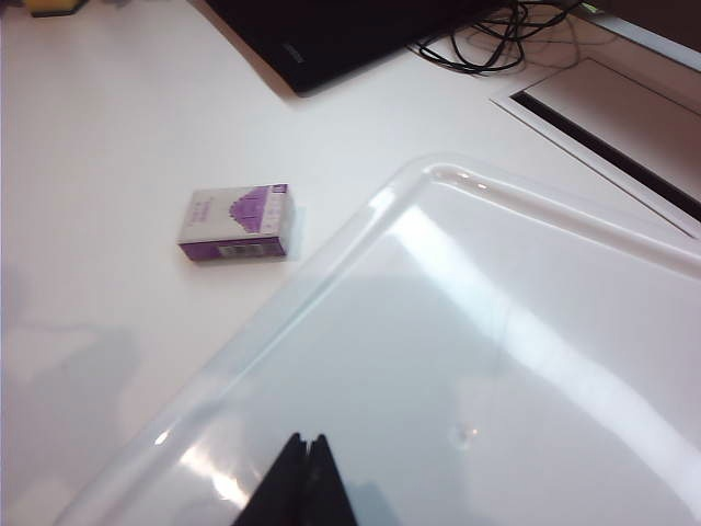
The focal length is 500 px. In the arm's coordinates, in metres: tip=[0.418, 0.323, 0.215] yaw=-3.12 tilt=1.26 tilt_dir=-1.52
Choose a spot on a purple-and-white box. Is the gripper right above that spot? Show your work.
Purple-and-white box: pixel (230, 221)
Going straight down, the gripper lands: below the image
Offset right in the image ≈ -0.099 m
Offset up in the image ≈ 0.219 m
Image right, in the arm's axes = (cos(yaw), sin(yaw)) = (cos(-3.12), sin(-3.12)) = (-1.000, -0.022)
Image up, in the arm's axes = (-sin(yaw), cos(yaw)) = (0.022, -1.000)
Move = offset right × image right + offset up × image up = -0.099 × (-1.000, -0.022) + 0.219 × (0.022, -1.000) = (0.104, -0.217) m
Goal = tip + move = (0.418, 0.323) + (0.104, -0.217) = (0.522, 0.106) m
Distance to move = √(0.104² + (-0.217)²) = 0.241 m
Lined up (within 0.02 m)? 0.241 ≥ 0.02, so no
